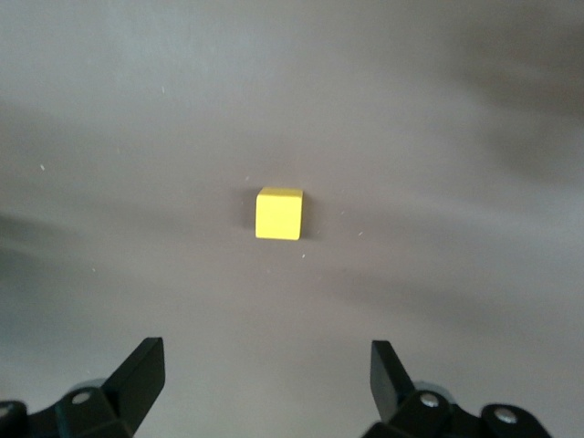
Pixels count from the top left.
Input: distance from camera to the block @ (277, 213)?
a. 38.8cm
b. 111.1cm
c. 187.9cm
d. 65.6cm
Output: a
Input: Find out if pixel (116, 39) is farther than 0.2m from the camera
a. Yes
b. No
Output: a
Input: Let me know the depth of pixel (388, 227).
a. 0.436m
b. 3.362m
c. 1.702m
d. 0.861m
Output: a
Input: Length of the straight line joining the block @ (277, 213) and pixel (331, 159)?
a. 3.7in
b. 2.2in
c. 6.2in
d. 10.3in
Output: a
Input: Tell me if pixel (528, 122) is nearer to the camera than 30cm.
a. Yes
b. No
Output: b
